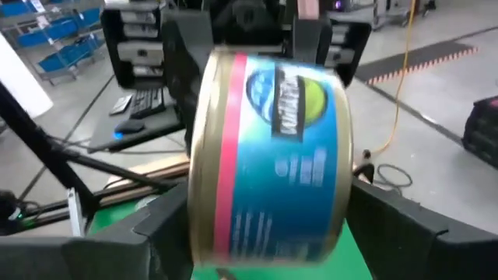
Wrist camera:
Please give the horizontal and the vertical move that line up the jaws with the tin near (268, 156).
Left 0 inches and up 1 inch
